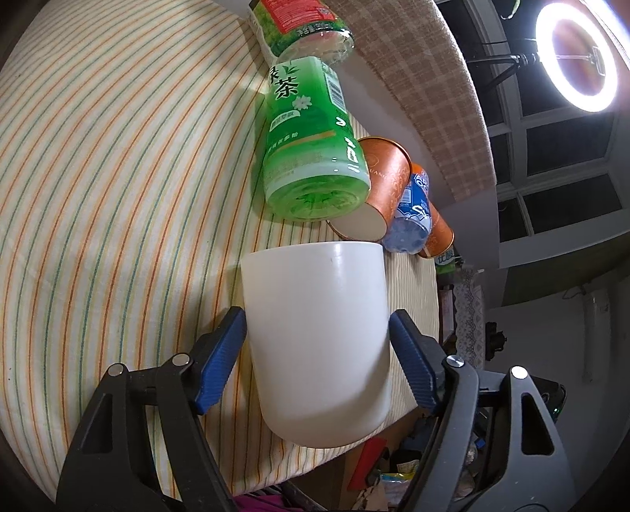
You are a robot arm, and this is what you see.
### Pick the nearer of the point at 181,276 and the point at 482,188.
The point at 181,276.

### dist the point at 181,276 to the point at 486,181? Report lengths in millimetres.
Roughly 603 millimetres.

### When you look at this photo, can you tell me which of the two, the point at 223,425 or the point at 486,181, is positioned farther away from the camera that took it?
The point at 486,181.

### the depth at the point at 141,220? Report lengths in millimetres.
Roughly 94 millimetres.

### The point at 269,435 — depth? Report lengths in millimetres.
Roughly 118 millimetres.

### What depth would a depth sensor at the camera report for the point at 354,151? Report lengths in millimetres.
Roughly 132 millimetres.

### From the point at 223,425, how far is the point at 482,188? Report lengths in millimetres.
Roughly 638 millimetres.

